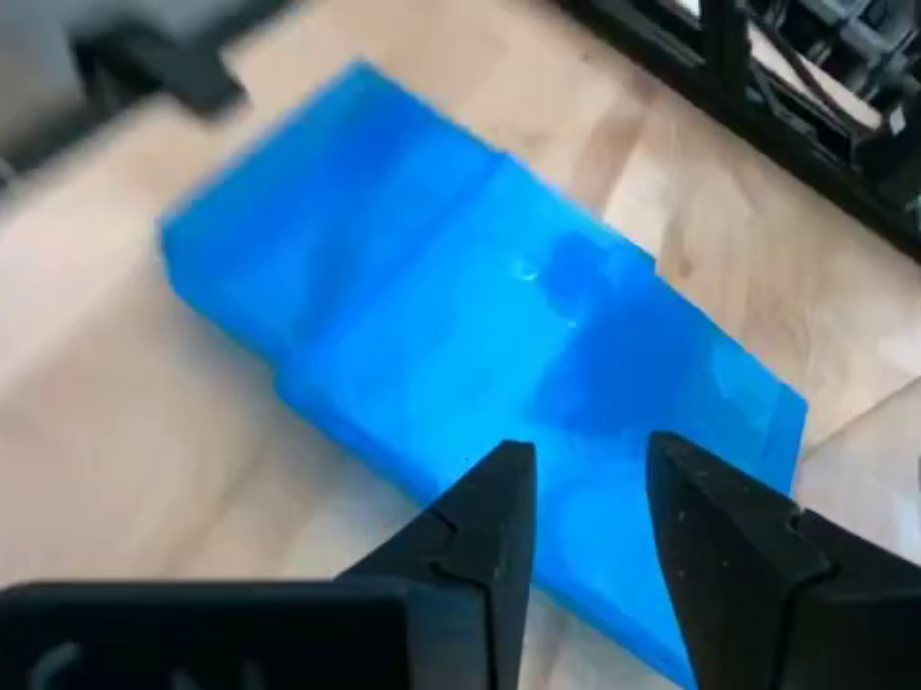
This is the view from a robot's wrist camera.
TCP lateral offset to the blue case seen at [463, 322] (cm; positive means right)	-3
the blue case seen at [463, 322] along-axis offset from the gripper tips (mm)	107
